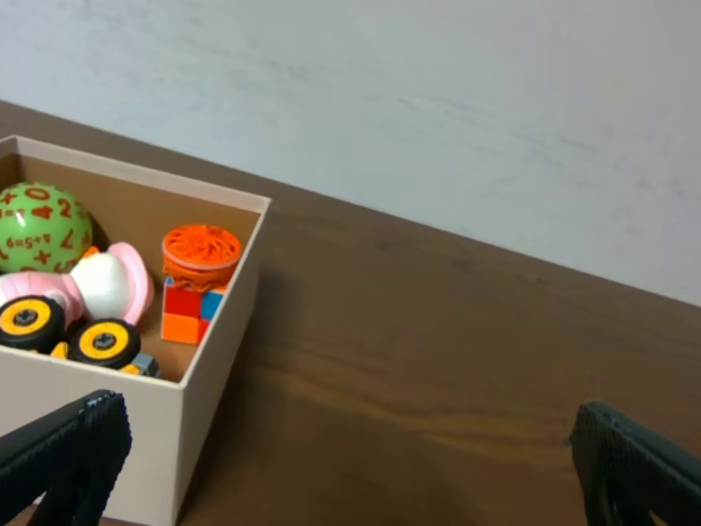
How should I move, left or right, to get my gripper in line with the light green ball? Answer in a sentence.
With respect to the fingers, the light green ball is located on the left.
How far past the fingertips, in the pointing direction, is the light green ball? No need to be exact. Answer in a sentence.
Only counting the approach direction, the light green ball is forward of the fingertip plane by 0.20 m.
